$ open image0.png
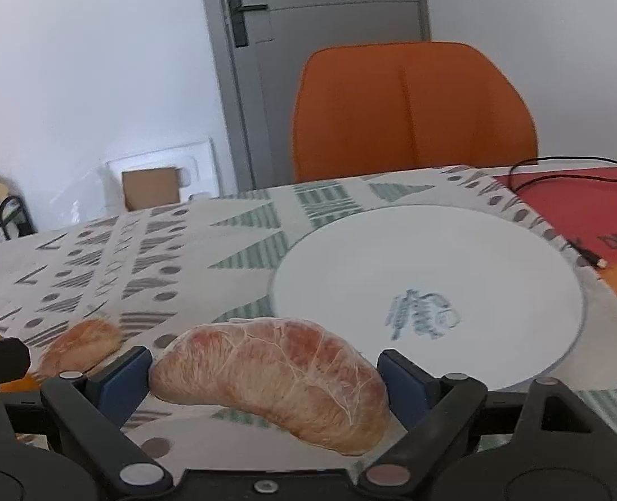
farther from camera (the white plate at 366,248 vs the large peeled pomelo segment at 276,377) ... The white plate.
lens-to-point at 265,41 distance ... 147.4 cm.
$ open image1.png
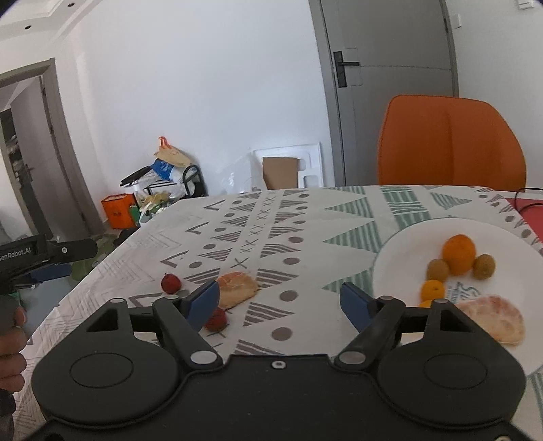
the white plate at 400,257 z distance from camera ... 23.0 cm.
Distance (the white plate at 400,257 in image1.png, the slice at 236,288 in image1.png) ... 17.0 cm.
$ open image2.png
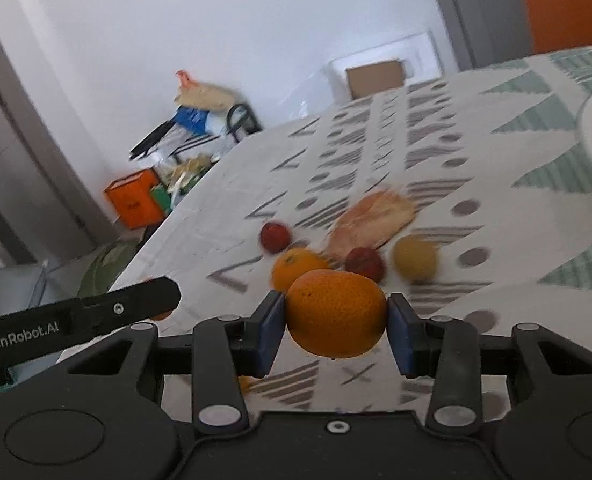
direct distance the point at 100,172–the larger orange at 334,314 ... 280.0 cm.
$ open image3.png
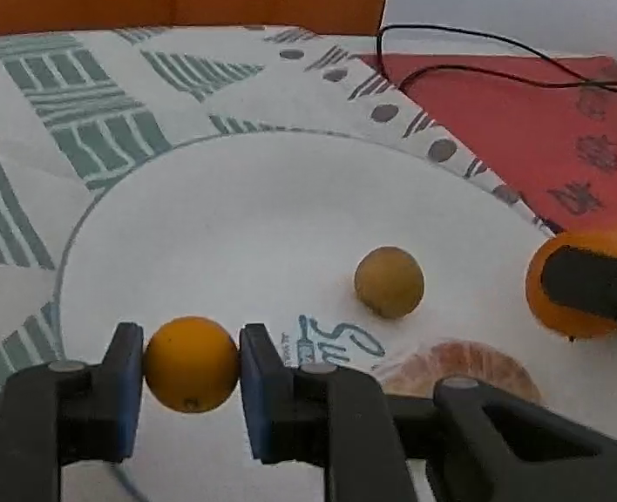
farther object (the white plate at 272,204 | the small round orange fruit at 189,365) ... The white plate.
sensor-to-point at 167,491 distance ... 14.7 cm.
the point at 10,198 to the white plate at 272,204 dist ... 10.8 cm.
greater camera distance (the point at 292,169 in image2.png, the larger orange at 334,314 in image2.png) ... The point at 292,169 in image2.png.
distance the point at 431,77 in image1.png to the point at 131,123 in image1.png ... 227.4 cm.
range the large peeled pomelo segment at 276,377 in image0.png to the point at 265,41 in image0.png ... 159.6 cm.
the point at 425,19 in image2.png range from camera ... 137.3 cm.
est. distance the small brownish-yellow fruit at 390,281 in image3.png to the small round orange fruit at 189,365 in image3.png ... 12.8 cm.
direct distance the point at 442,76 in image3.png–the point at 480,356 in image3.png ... 32.0 cm.
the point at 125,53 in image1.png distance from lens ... 142.8 cm.
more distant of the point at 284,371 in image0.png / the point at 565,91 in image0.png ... The point at 565,91 in image0.png.
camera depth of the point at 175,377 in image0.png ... 12.3 cm.
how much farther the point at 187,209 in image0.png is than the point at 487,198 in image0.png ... 7.2 cm.
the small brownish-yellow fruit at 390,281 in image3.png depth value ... 24.7 cm.
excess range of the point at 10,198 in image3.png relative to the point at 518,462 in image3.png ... 17.0 cm.
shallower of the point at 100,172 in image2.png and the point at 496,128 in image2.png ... The point at 496,128 in image2.png.
